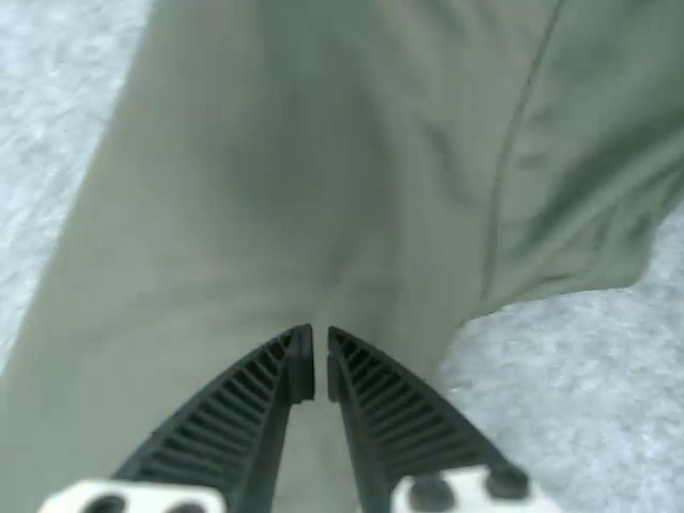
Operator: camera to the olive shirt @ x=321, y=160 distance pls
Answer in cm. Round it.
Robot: I'd say 18 cm.
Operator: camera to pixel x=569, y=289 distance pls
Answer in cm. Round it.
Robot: I'd say 18 cm.
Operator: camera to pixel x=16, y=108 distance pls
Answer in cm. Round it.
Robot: I'd say 20 cm.
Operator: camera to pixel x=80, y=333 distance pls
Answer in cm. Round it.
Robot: I'd say 20 cm.
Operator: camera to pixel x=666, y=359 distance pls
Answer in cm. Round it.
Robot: I'd say 18 cm.
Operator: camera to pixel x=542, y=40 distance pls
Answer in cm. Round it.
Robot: I'd say 17 cm.
